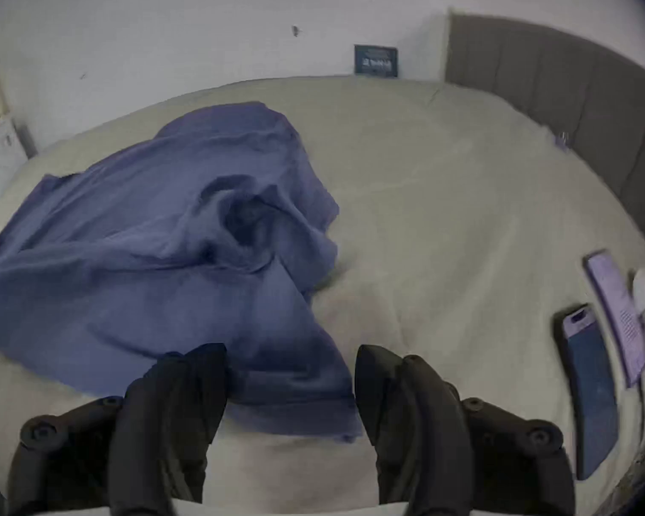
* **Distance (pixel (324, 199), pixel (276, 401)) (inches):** 6.2
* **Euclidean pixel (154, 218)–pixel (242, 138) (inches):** 5.6
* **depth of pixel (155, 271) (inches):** 7.7
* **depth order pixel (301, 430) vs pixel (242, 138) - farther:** pixel (242, 138)
